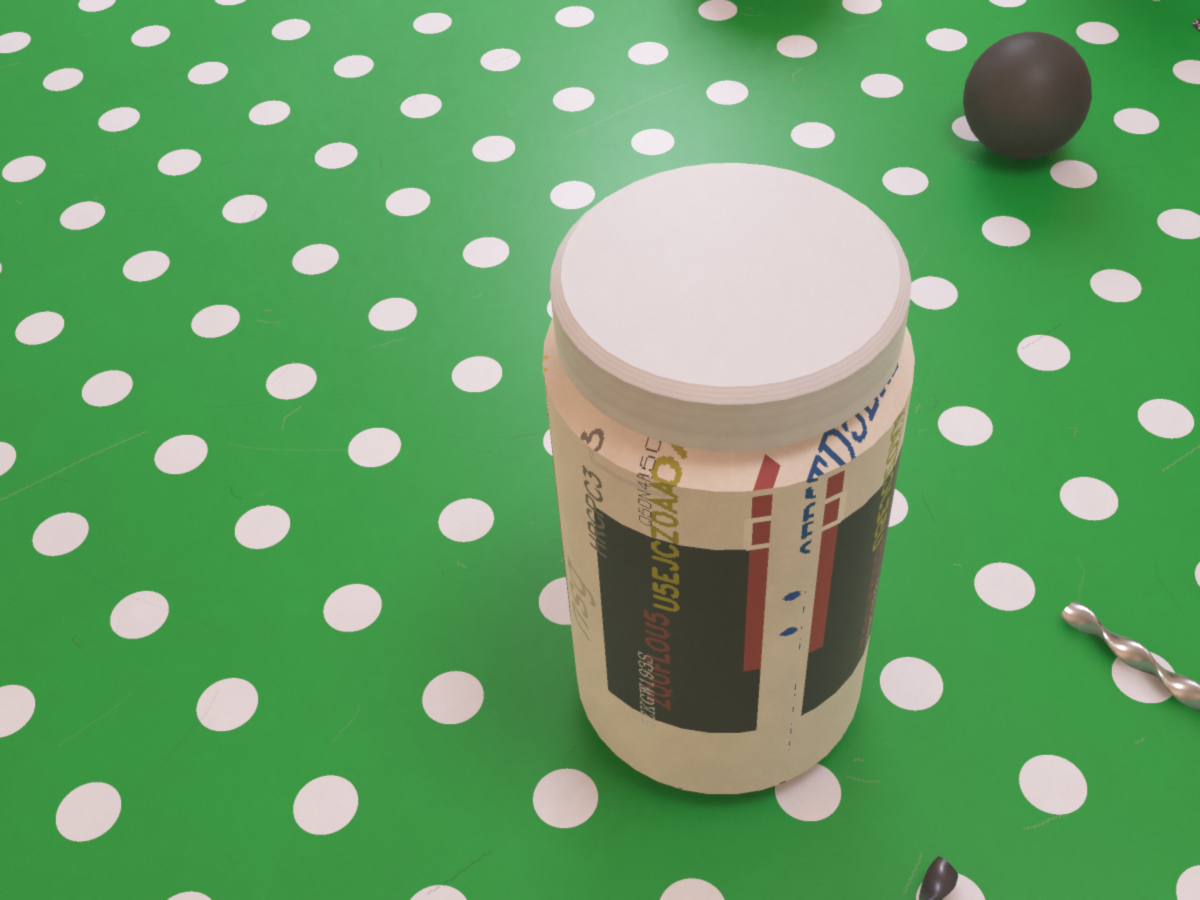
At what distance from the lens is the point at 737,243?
0.242 meters

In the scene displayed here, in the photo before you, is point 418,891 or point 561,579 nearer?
point 418,891

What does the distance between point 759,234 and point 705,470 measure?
0.144 feet

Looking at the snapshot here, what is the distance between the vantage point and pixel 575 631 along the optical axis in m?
0.302

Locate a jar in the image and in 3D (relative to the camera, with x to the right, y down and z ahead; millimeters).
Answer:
(725, 464), at (21, 2, 231)

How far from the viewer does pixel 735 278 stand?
236mm

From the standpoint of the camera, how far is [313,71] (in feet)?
1.696

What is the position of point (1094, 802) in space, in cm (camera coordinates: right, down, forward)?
(10.9, 7.8, 30.9)

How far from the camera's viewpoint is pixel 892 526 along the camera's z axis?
0.363 m

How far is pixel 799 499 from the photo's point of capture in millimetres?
235

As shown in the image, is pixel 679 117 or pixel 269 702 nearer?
pixel 269 702

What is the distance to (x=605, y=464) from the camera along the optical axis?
0.783 feet

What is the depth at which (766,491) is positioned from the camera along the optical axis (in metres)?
0.231

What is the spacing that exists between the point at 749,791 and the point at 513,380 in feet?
0.485

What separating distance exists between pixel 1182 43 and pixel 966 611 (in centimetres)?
27.1

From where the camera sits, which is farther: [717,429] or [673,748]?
[673,748]

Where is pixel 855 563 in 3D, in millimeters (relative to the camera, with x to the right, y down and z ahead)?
(48, 21, 261)

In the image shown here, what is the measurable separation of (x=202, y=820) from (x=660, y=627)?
0.124m
